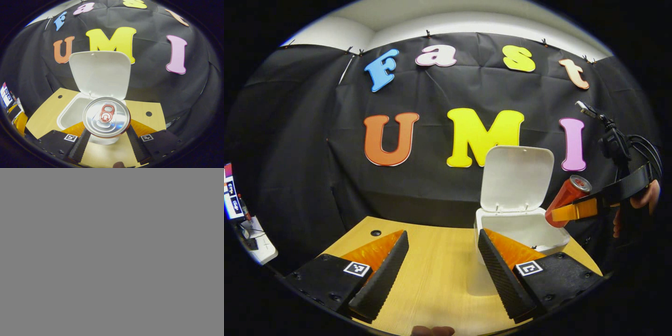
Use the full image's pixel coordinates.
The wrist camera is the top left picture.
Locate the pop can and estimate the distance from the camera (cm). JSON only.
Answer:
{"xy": [106, 116], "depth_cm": 9.6}

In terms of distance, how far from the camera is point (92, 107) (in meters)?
0.107

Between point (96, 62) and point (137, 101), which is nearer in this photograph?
point (96, 62)

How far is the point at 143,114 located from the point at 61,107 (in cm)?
68.3

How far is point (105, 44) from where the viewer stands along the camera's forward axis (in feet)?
1.413

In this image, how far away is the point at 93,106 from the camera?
0.107 meters

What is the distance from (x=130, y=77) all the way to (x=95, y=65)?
13.78 inches

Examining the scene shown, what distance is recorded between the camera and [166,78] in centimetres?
41.6

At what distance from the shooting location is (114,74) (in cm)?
20.1

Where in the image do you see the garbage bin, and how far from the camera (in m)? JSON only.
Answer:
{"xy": [71, 114], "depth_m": 0.228}

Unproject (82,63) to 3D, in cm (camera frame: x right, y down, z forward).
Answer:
(-8.5, -6.9, 20.0)

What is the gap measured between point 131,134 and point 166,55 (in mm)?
493

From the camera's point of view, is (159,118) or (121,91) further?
(159,118)

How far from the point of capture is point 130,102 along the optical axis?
60.7 cm

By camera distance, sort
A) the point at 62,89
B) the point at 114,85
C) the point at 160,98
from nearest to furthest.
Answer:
the point at 114,85
the point at 160,98
the point at 62,89

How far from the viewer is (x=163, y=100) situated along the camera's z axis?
1.755 feet

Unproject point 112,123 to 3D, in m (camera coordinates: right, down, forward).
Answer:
(0.001, 0.063, 0.092)

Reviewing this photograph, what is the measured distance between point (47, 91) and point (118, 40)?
3.629 feet

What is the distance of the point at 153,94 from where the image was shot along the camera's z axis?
52.8 cm
